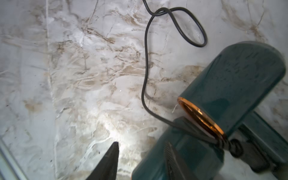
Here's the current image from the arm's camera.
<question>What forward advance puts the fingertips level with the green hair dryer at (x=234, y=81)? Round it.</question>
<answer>Estimated 5 centimetres.</answer>
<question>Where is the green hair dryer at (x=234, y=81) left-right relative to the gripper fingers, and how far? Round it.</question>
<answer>10 centimetres to the right or so.</answer>
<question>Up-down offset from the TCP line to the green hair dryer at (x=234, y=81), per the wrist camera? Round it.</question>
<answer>A correction of 4 centimetres up.</answer>
